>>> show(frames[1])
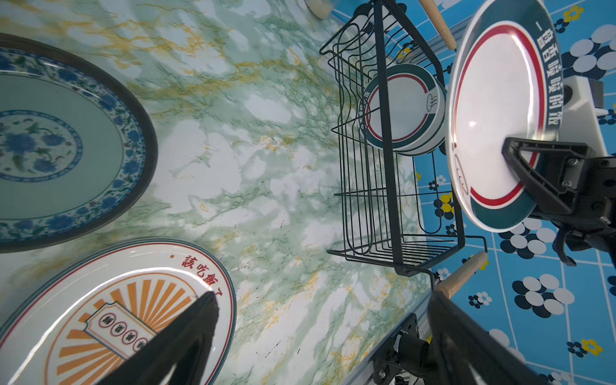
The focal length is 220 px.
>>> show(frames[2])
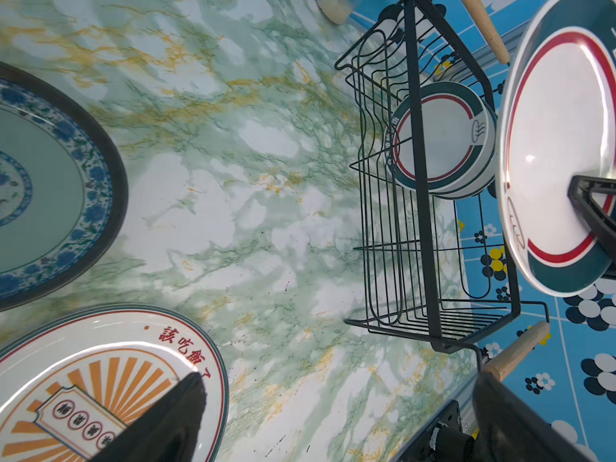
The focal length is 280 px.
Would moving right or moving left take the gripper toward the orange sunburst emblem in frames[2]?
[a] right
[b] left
[b]
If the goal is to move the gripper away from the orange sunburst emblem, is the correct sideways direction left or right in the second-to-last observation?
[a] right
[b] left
[a]
